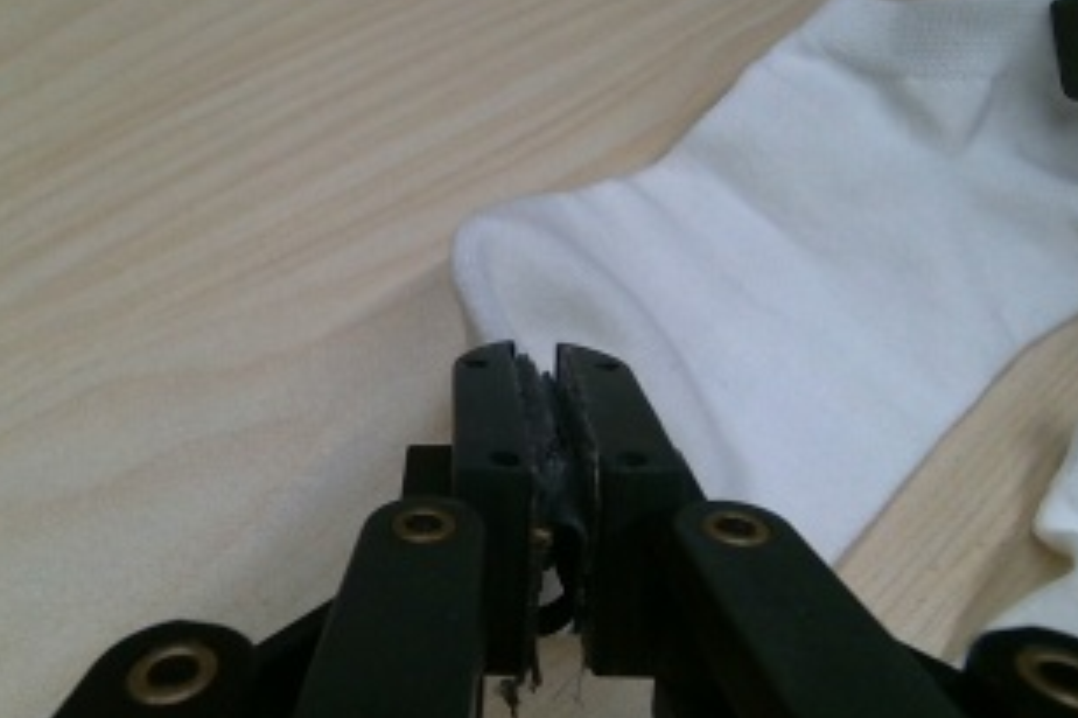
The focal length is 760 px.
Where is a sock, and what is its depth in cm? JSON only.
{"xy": [887, 215], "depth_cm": 16.7}
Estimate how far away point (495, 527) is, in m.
0.079
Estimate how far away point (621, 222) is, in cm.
16.2
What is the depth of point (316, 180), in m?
0.162
